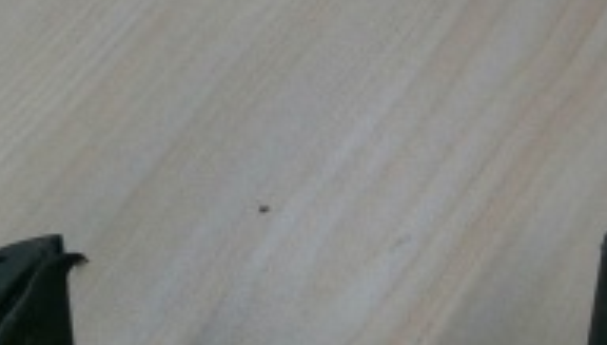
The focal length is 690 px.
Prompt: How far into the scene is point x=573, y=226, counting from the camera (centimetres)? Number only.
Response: 12.9

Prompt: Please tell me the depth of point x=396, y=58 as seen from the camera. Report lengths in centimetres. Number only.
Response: 15.1

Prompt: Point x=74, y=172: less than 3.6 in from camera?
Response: no

